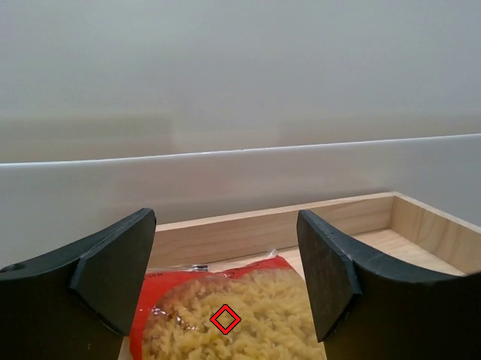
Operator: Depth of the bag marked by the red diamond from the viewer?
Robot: Approx. 19.3 centimeters.
